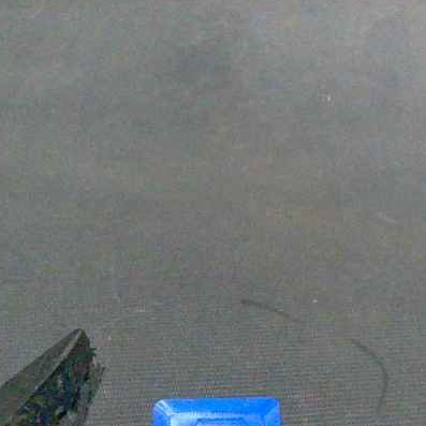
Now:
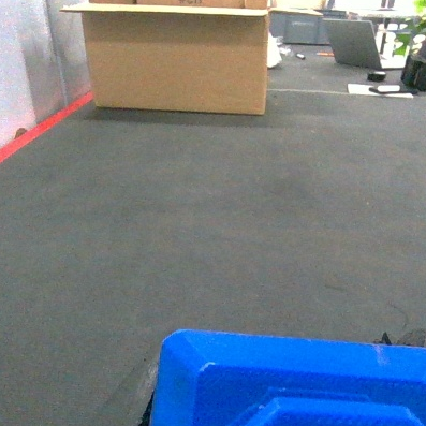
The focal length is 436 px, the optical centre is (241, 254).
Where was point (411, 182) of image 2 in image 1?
[396, 54]
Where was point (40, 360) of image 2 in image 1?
out of view
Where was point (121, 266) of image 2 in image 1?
out of view
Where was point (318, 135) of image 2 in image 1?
out of view
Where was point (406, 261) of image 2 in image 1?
[386, 229]
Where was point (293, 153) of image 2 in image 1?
out of view
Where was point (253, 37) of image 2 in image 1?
out of view
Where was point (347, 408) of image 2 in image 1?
on the gripper
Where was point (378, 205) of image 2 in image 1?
[344, 102]
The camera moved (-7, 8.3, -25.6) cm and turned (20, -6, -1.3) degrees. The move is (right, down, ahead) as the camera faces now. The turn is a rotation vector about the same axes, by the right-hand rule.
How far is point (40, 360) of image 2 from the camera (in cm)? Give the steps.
Same point in image 1: out of view, so can't triangulate
Estimated depth ≈ 39.0 cm
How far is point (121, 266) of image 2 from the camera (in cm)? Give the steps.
Same point in image 1: out of view, so can't triangulate
Estimated depth ≈ 52.2 cm
